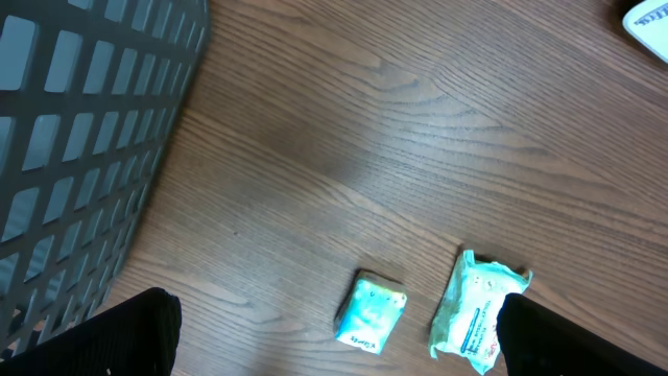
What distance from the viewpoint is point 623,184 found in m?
0.336

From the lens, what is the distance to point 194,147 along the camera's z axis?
33.2cm

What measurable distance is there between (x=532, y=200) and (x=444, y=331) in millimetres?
161

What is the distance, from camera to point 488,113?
322 millimetres

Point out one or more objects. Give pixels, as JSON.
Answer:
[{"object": "grey mesh basket", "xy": [85, 125]}]

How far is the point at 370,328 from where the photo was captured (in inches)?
13.47

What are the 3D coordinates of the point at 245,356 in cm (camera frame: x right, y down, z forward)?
(-10.3, 19.2, 38.5)

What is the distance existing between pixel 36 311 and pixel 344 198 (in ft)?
0.800

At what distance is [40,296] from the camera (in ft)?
0.650

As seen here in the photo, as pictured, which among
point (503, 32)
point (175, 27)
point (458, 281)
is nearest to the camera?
point (175, 27)

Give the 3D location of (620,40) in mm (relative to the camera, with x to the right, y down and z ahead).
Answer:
(259, -135, 305)

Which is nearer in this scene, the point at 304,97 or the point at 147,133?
the point at 147,133

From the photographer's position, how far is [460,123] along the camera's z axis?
324 millimetres

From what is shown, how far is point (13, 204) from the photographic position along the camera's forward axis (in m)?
0.144

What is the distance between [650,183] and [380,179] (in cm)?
27.0

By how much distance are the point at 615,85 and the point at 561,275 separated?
196 millimetres

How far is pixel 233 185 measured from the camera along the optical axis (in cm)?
34.0

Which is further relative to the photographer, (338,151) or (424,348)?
(424,348)
